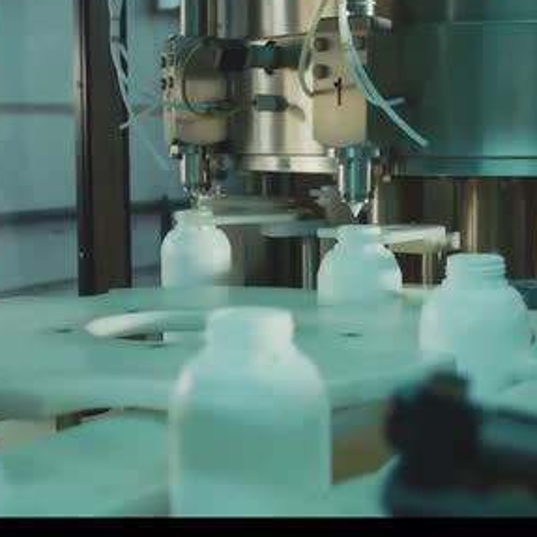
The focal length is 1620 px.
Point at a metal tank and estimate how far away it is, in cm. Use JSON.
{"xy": [519, 53], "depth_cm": 120.3}
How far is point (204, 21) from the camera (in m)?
1.407
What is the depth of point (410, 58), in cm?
123.1
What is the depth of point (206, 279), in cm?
138.5
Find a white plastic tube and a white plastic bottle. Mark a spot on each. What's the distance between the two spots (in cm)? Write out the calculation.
White plastic tube: pixel (122, 51), depth ≈ 132.9 cm
White plastic bottle: pixel (249, 421), depth ≈ 84.8 cm
Offset in the image plane ≈ 27.9 cm
Depth offset = 132.9 - 84.8 = 48.1 cm
Distance = √(offset in the image plane² + depth offset²) = √(27.9² + 48.1²) = 55.6 cm
